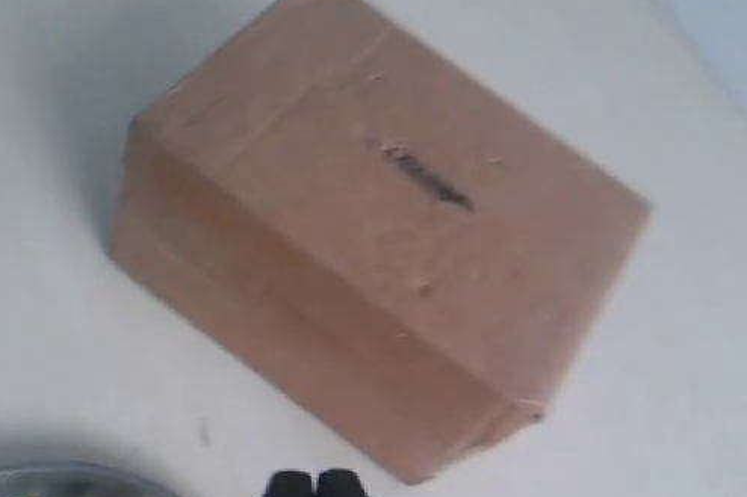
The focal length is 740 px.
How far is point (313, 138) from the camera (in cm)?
30.0
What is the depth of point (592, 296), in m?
0.303
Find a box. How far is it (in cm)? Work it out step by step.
Pixel: (372, 228)
Endpoints: (170, 90), (566, 370)
Span in pixels = √((566 - 170)² + (370 - 90)²) = 485 px
Real span ≈ 18.6 cm
Distance = focal length × real span / span in pixels = 740 × 18.6 / 485 = 28.4 cm
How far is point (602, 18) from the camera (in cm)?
58.7
